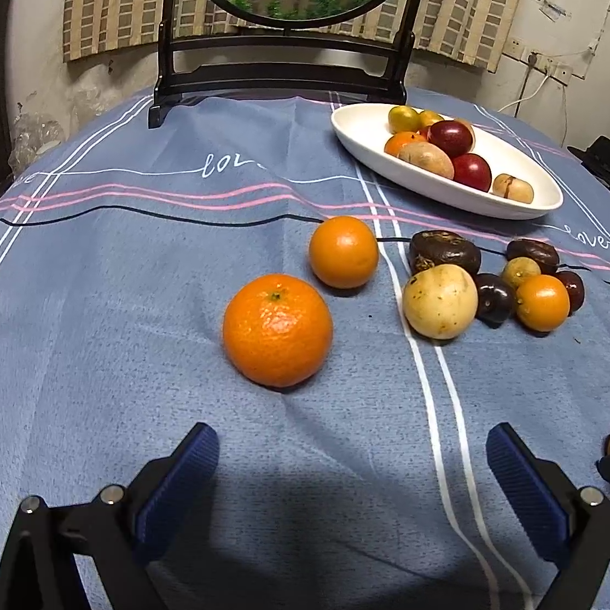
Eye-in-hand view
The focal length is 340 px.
Q: Relative to the cloth located at <355, 548>, where is the orange located at <276, 321> along the camera's left/right, up/down and forward/back axes? No need to be exact.
A: left by 3 cm / up by 8 cm / forward by 2 cm
Q: Is the orange located at <276, 321> slimmer than 2 cm?
A: no
Q: Toward the orange located at <276, 321>, does the white plate located at <361, 126> need to move up or down in the image?
A: down
Q: depth check: moving the white plate located at <361, 126> to the orange located at <276, 321>, does it go closer to the camera or farther from it?
A: closer
